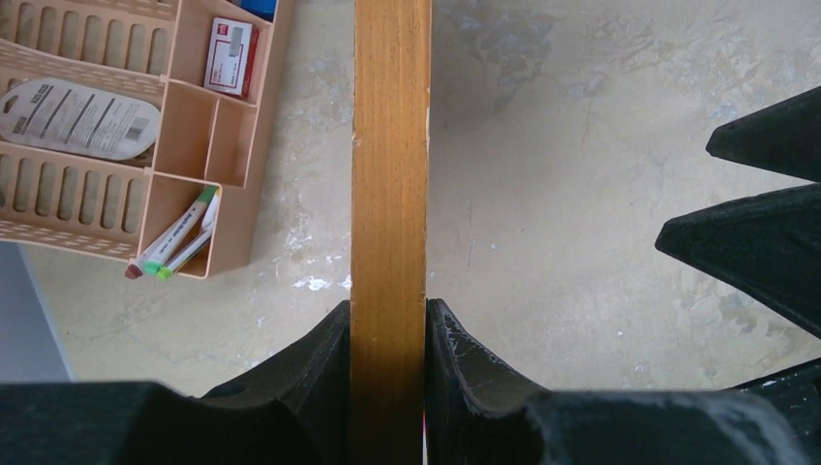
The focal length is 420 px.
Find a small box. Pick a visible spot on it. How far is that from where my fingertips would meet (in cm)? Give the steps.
Where the fingertips would meet: at (394, 307), depth ≈ 14.8 cm
Small box: at (230, 57), depth ≈ 39.5 cm
Forward = object depth - fingertip depth = 39.5 - 14.8 = 24.7 cm
Right of the fingertips ≈ -17.0 cm
Down from the fingertips ≈ -19.6 cm
Distance = √(forward² + right² + down²) = √(24.7² + (-17.0)² + (-19.6)²) = 35.8 cm
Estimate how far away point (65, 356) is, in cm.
45.4
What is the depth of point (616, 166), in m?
0.436
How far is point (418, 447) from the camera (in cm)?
11.2
